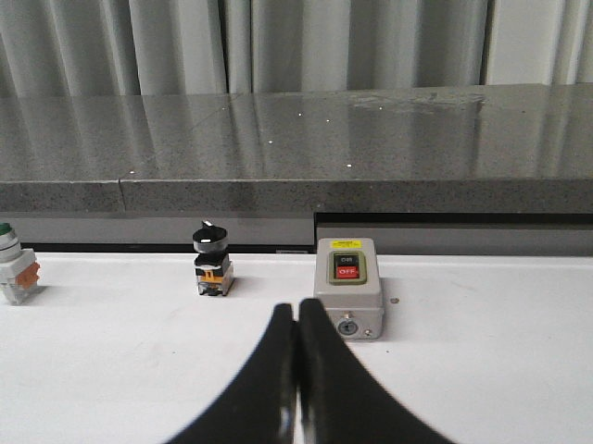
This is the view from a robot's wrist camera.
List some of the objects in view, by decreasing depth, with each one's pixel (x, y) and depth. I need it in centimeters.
- white curtain: [48, 47], 113.0 cm
- gray box: [354, 304], 37.8 cm

